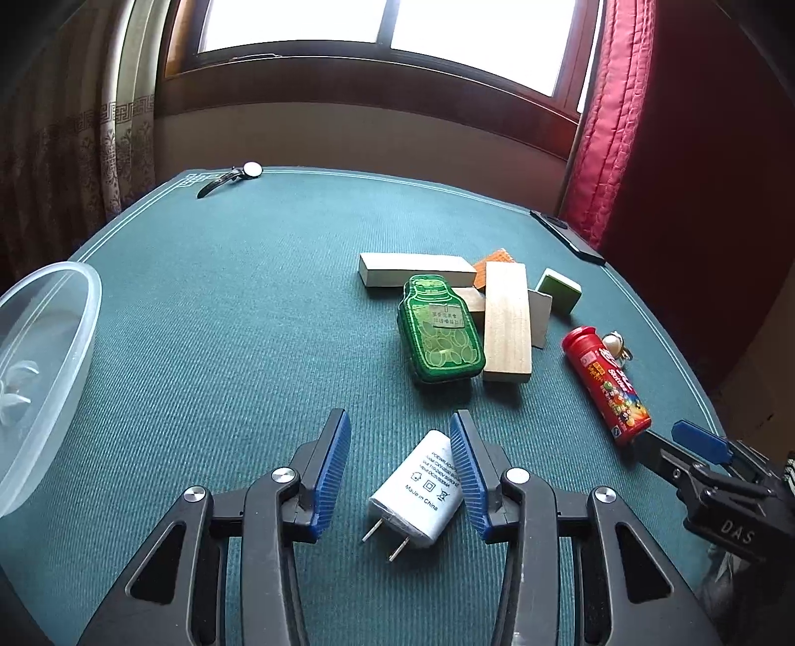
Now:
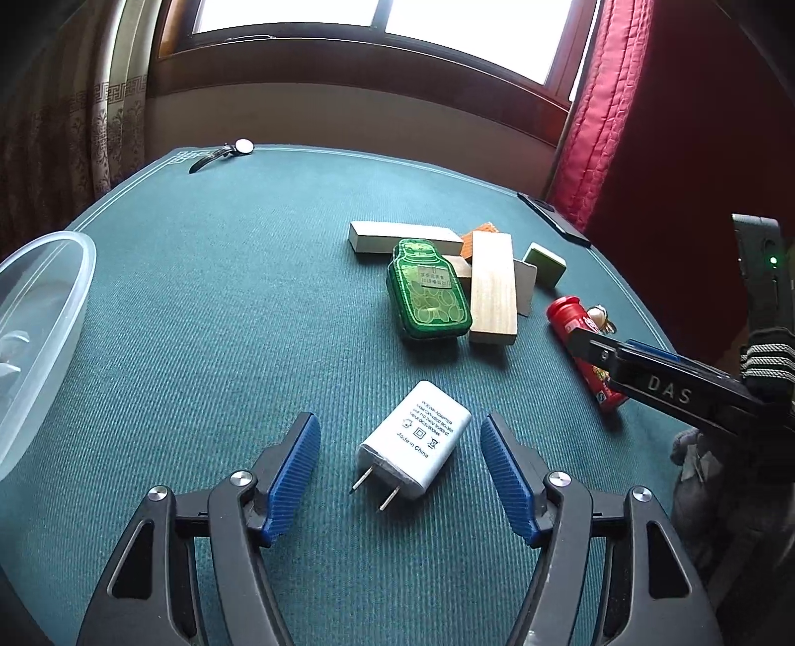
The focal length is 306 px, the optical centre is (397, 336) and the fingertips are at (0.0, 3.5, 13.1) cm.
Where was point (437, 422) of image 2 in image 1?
[447, 473]
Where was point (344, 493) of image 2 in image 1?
[354, 543]
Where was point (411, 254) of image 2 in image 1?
[422, 292]
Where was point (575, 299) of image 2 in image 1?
[591, 330]
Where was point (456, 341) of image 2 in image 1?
[469, 381]
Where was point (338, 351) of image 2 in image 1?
[348, 396]
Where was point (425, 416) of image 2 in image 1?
[435, 468]
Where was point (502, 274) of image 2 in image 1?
[516, 307]
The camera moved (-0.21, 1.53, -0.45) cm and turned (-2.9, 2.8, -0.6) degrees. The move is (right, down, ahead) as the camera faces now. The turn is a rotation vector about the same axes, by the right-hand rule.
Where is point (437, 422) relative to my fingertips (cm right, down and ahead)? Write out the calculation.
In image 1: (447, 473)
Lens distortion: too large to triangulate
Depth ≈ 12.1 cm
Right of the camera ≈ 1.7 cm
Down from the camera ≈ 3.5 cm
From the fingertips = (right, down, depth) - fingertips = (1.7, 3.5, 12.1) - (0.0, 3.5, 13.1) = (1.7, 0.0, -1.0) cm
Between the fingers? yes
